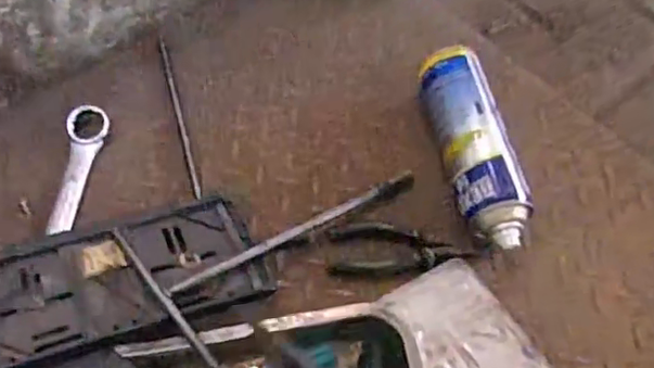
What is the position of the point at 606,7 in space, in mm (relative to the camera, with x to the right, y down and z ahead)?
(348, -221, 917)

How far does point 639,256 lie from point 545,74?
25.8cm

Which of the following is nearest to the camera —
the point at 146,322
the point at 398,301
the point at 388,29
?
the point at 146,322

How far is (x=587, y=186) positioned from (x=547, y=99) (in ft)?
0.426

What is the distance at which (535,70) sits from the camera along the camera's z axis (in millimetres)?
842

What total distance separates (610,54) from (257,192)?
47.4cm

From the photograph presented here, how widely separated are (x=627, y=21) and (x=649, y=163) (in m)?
0.231

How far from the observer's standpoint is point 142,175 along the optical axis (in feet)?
2.263

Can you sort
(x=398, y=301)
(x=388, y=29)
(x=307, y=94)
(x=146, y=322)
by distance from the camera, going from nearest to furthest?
1. (x=146, y=322)
2. (x=398, y=301)
3. (x=307, y=94)
4. (x=388, y=29)

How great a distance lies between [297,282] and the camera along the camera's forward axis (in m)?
0.629

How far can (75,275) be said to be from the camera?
1.921 ft

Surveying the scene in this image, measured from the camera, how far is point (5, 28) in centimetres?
68.0

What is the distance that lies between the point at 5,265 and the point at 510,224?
0.480m

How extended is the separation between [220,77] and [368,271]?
297mm

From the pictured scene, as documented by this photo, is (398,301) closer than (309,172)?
Yes

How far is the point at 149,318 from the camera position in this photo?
556 mm

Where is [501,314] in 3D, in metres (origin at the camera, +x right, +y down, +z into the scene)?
(0.160, 0.124, 0.636)

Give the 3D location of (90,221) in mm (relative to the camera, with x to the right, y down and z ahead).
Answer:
(-247, 39, 651)

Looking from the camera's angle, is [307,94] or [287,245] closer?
[287,245]

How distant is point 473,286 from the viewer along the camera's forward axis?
649 mm

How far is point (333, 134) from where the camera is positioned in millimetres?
754

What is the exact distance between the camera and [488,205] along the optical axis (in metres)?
0.651
